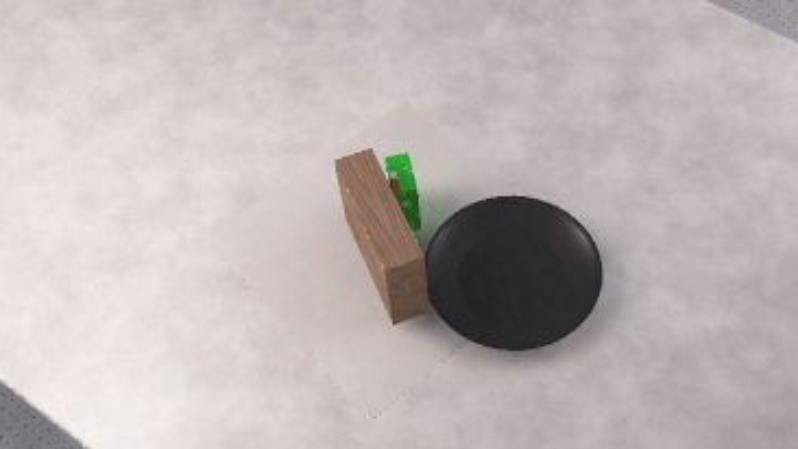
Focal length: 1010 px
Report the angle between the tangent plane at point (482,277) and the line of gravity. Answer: 90 degrees
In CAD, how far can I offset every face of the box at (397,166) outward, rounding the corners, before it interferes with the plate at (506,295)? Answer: 24 mm
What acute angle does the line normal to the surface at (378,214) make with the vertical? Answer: 0 degrees
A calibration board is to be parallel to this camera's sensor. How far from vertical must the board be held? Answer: 57 degrees
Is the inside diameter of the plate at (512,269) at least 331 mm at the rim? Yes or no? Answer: no
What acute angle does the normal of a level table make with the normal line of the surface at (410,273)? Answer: 89 degrees
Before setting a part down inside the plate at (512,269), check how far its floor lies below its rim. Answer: 19 mm
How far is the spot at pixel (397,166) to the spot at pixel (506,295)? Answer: 191 mm
